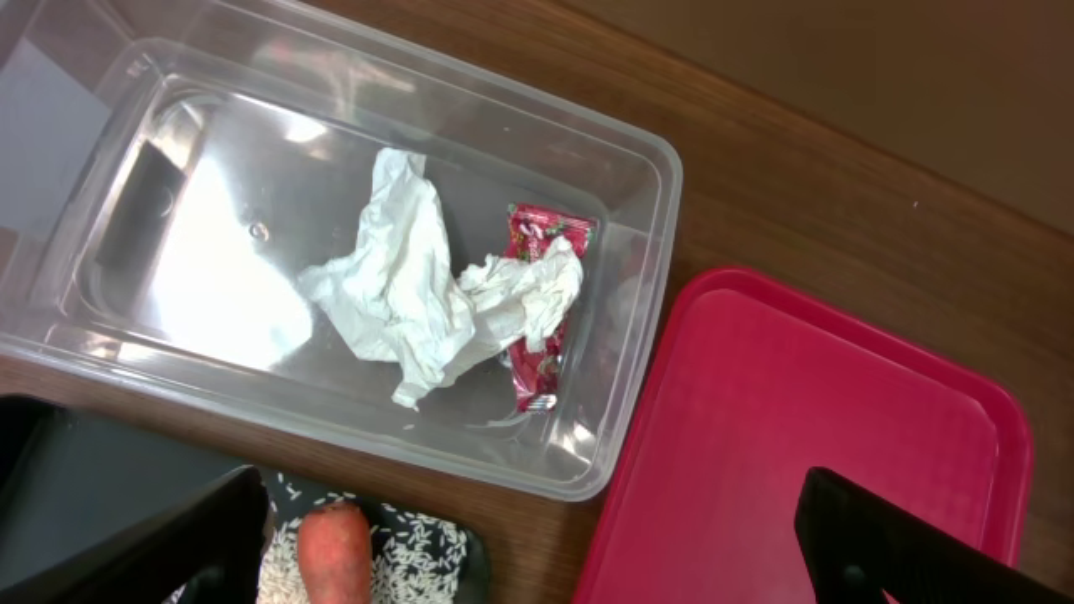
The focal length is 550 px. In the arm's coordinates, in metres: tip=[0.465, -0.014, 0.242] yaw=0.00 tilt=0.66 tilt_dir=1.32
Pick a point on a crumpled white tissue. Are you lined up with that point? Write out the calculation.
Crumpled white tissue: pixel (403, 286)
Spot straight below the gripper: (460, 427)
Gap right in the image: about -0.037 m
Gap up in the image: about 0.081 m
Image right, in the arm's axes = (cos(yaw), sin(yaw)) = (cos(0.00), sin(0.00)) = (1.000, 0.000)
Image up, in the arm's axes = (-sin(yaw), cos(yaw)) = (0.000, 1.000)
Move = gap right * image right + gap up * image up = -0.037 * (1.000, 0.000) + 0.081 * (0.000, 1.000) = (-0.037, 0.081) m
New position = tip + move = (0.465, -0.014) + (-0.037, 0.081) = (0.428, 0.067) m
Length of the move = sqrt((-0.037)^2 + 0.081^2) = 0.089 m
Lined up (within 0.02 m)? 0.089 >= 0.02, so no
